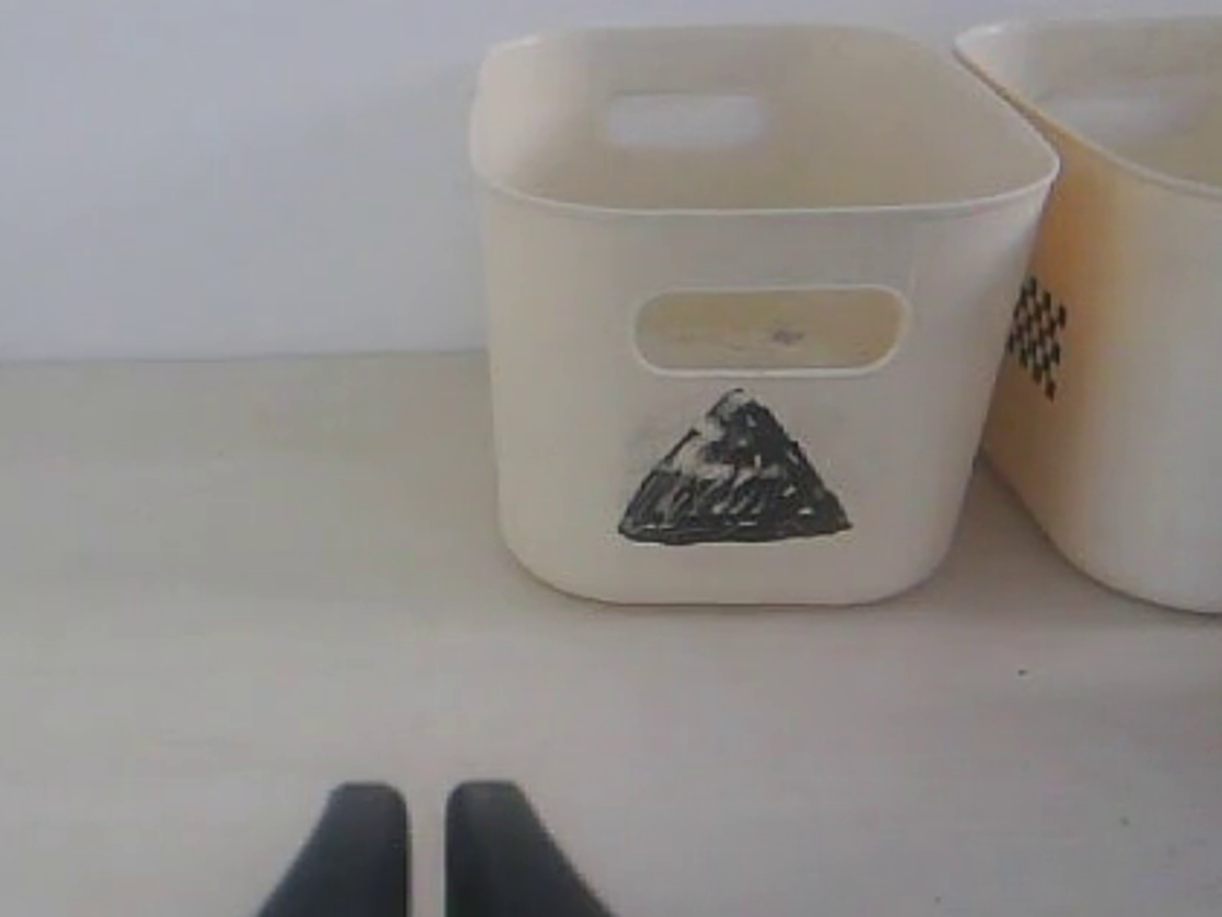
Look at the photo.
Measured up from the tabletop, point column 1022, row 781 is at 0.000 m.
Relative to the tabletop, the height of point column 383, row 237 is 0.059 m.
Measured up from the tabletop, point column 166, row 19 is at 0.157 m.
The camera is 0.269 m above the tabletop.
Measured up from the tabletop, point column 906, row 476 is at 0.055 m.
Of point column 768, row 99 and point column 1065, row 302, point column 1065, row 302 is lower.
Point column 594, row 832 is 0.000 m above the tabletop.
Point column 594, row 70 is 0.134 m above the tabletop.
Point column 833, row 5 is 0.155 m above the tabletop.
